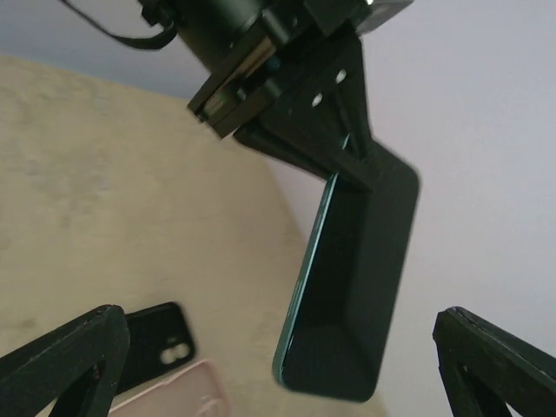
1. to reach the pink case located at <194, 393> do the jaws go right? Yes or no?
No
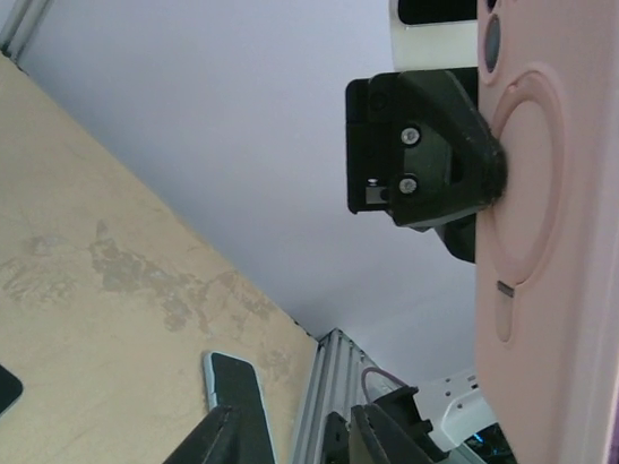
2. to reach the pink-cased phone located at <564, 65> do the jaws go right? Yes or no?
Yes
